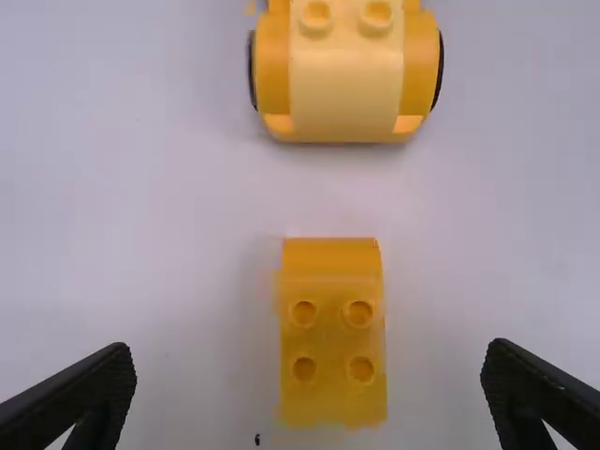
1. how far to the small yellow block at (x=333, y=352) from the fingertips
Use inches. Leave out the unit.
0.6
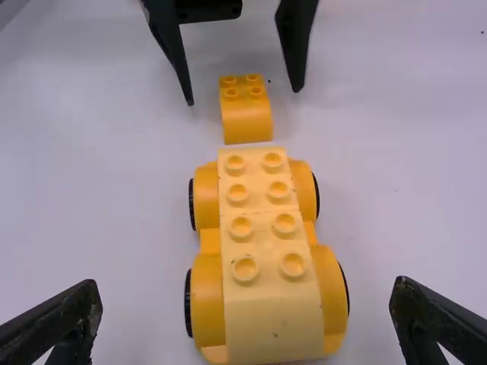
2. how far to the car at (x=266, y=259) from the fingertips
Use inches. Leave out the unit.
0.6
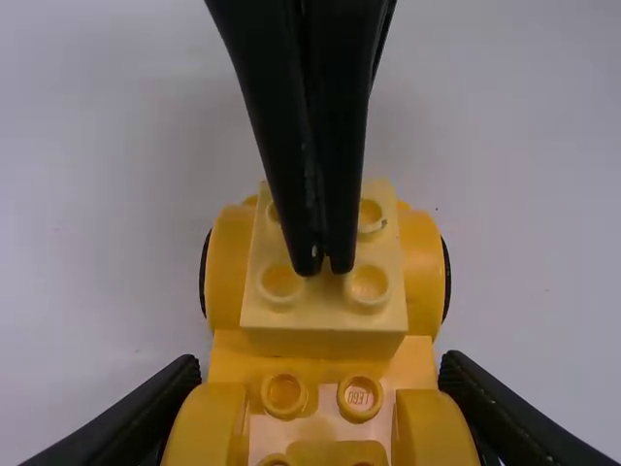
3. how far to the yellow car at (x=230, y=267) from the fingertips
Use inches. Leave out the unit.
1.4
